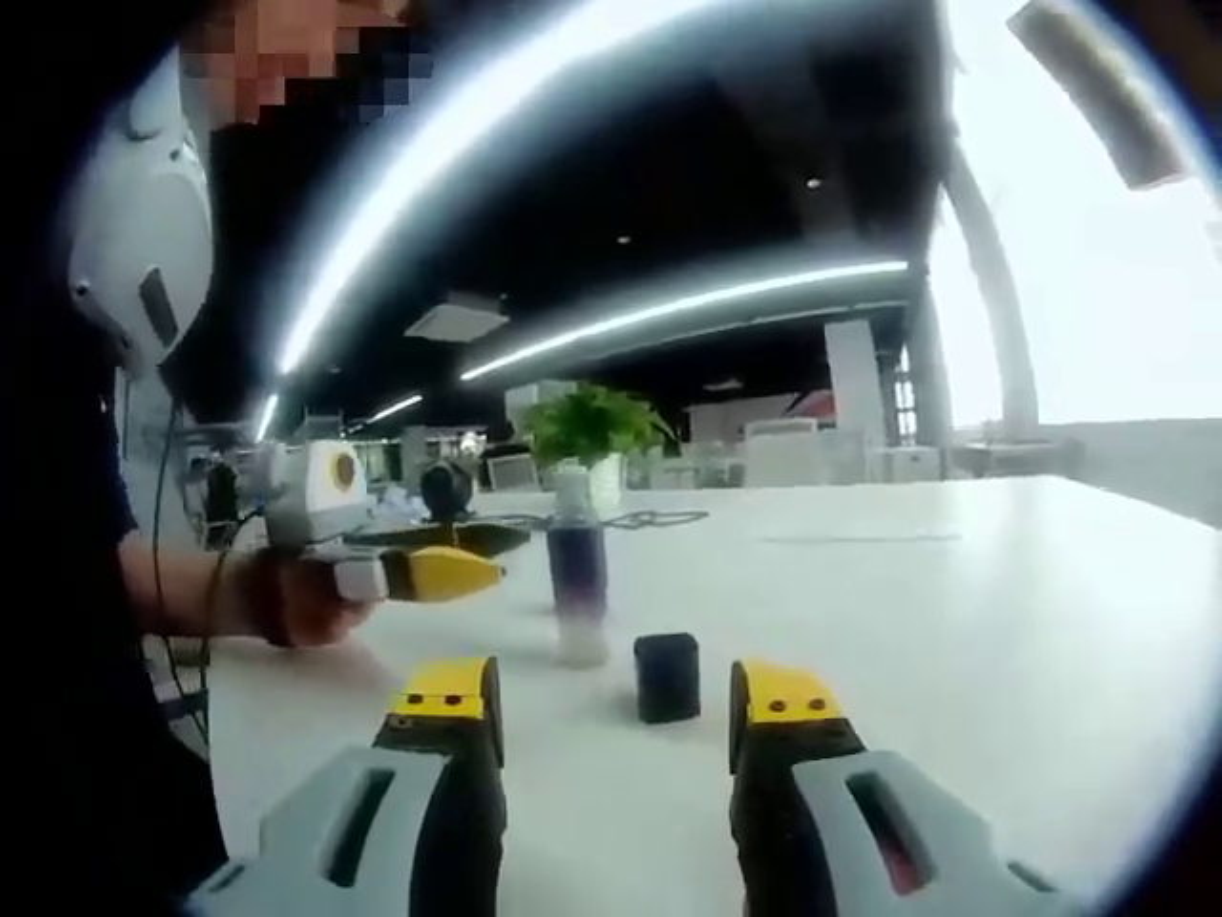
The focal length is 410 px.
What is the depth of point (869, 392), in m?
4.394
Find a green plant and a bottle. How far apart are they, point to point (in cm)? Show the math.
Green plant: at (596, 421), depth ~ 94.2 cm
Bottle: at (575, 533), depth ~ 21.8 cm
Offset in the image plane ~ 15.7 cm
Depth offset = 94.2 - 21.8 = 72.4 cm
Distance = sqrt(offset in the image plane**2 + depth offset**2) = sqrt(15.7**2 + 72.4**2) = 74.1 cm
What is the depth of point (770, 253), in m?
3.202
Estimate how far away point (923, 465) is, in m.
2.207
